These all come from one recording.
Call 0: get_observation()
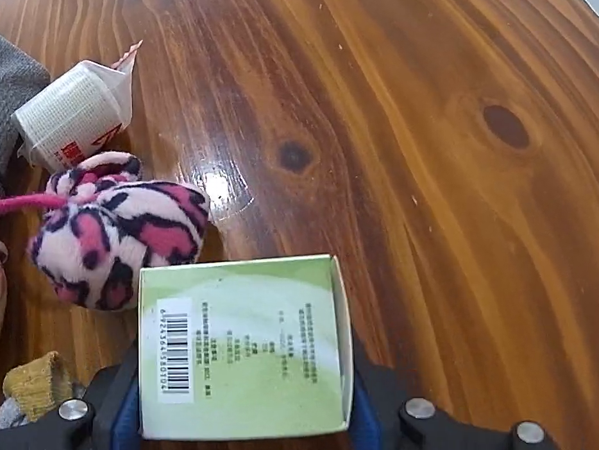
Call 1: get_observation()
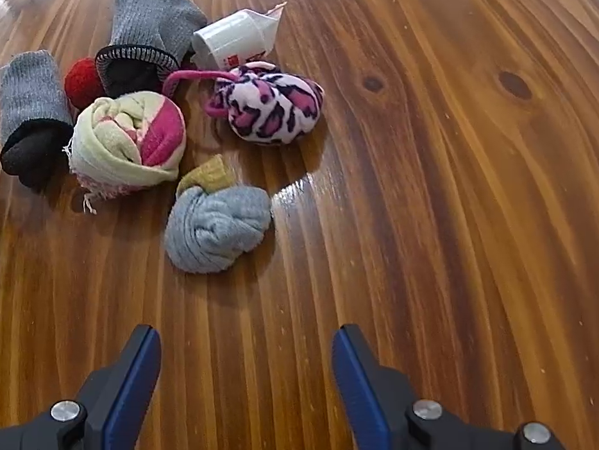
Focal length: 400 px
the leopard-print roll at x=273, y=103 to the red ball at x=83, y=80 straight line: 5.4 inches
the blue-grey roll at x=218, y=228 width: 1.7 inches
